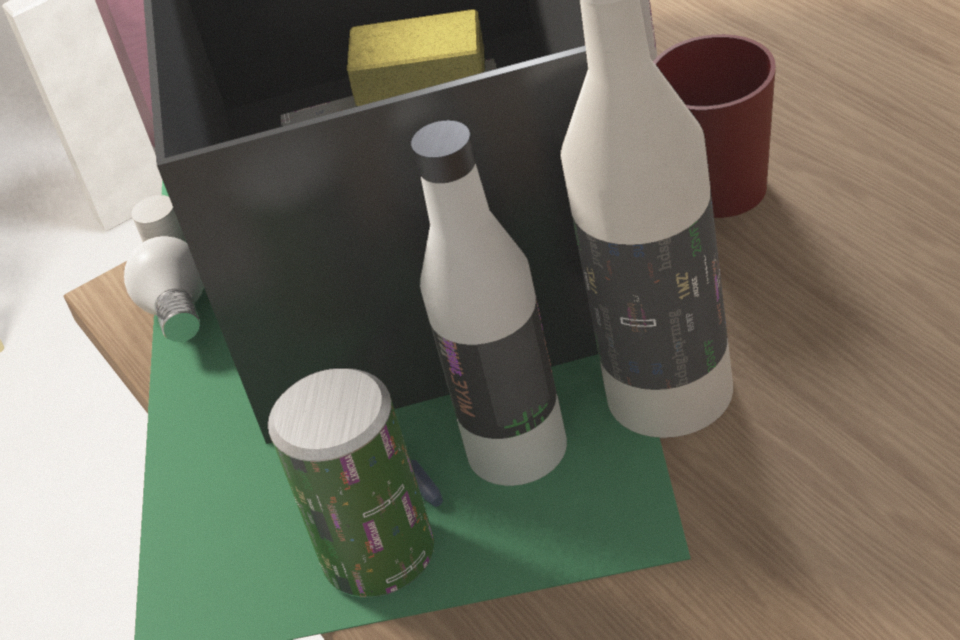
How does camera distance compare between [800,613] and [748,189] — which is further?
[748,189]

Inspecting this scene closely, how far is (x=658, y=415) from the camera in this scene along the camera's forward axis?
0.977 m

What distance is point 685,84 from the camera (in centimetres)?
112.5

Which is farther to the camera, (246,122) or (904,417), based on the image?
(246,122)

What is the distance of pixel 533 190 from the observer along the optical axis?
95.9 cm

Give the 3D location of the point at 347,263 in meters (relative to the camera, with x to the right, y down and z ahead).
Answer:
(-0.076, -0.032, 0.968)

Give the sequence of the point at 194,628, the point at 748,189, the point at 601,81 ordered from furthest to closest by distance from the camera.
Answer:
the point at 748,189
the point at 194,628
the point at 601,81

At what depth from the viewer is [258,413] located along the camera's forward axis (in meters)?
1.029

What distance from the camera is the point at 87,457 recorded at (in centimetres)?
238.3

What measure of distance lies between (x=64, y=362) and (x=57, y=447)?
0.594ft

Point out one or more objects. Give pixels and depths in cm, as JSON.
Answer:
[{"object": "cup", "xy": [731, 124], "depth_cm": 106.3}, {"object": "bulb", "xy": [166, 285], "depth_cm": 111.4}]

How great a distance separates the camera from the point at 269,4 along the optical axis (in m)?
1.273

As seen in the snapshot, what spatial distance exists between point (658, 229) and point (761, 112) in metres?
0.222

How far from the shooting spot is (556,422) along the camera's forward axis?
97.5 cm

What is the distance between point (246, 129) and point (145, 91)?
154.4 cm

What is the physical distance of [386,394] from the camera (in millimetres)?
885

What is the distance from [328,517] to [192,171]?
19.9 centimetres

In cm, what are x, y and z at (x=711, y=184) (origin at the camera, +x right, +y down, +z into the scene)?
(15.2, -8.9, 110.4)
